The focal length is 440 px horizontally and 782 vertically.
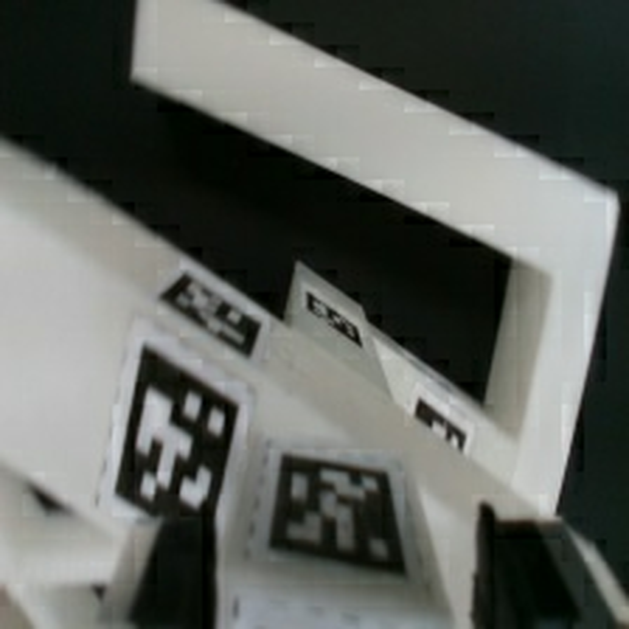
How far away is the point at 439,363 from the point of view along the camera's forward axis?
0.193 m

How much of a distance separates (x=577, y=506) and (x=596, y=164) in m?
0.088

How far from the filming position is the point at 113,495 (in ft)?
0.300

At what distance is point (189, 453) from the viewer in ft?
0.299

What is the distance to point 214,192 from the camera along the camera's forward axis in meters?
0.179

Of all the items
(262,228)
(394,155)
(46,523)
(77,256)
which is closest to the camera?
(77,256)

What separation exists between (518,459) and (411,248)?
0.061m

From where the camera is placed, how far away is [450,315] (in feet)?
0.626

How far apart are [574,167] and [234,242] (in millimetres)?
144

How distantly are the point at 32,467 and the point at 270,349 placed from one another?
0.050 meters

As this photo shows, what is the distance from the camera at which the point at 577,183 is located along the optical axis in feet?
0.516

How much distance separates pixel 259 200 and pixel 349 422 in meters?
0.101

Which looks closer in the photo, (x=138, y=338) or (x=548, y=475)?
(x=138, y=338)

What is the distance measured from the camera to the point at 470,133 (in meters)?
0.154

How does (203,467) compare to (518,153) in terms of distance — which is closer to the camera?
(203,467)

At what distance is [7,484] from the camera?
0.107 meters

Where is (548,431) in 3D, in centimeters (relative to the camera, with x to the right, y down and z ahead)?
(8.5, 2.5, 16.4)

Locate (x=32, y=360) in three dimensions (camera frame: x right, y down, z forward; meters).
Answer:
(-0.057, 0.006, 0.089)

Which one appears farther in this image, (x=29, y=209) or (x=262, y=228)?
(x=262, y=228)

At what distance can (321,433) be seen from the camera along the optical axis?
0.092 metres

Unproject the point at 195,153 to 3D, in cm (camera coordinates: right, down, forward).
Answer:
(-4.9, -3.5, 17.7)

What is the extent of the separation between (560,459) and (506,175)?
2.43 inches

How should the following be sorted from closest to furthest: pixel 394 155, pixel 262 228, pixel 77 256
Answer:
pixel 77 256
pixel 394 155
pixel 262 228
